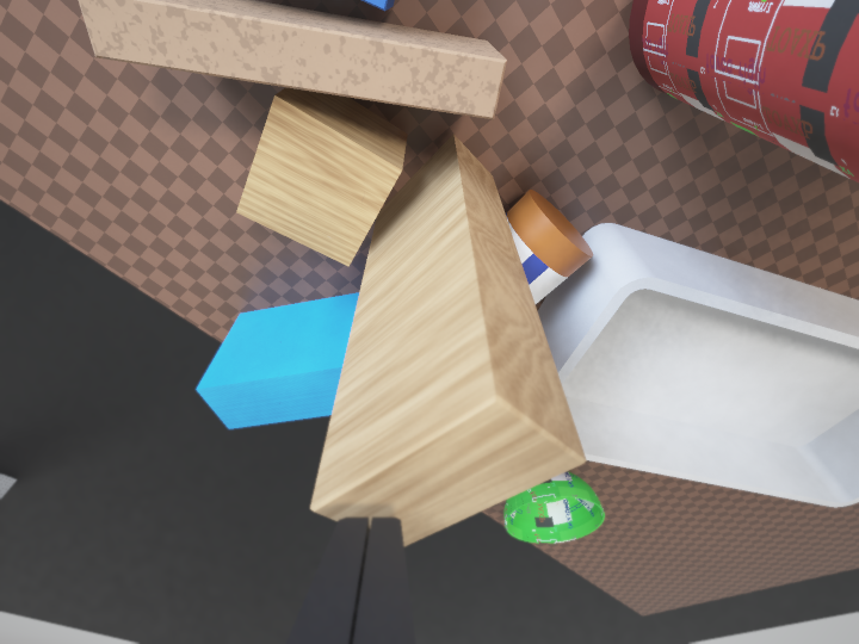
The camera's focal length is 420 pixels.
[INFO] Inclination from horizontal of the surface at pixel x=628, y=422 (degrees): 90°
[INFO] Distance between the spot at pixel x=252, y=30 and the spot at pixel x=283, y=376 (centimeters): 14.6cm
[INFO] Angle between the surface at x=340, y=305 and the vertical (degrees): 0°
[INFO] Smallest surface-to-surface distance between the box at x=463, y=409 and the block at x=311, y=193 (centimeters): 0.5cm
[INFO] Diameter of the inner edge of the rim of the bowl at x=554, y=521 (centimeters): 8.2cm
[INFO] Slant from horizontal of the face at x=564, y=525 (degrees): 76°
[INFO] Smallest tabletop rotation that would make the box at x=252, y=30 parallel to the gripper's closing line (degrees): 7°
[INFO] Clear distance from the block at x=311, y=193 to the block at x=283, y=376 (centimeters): 4.9cm
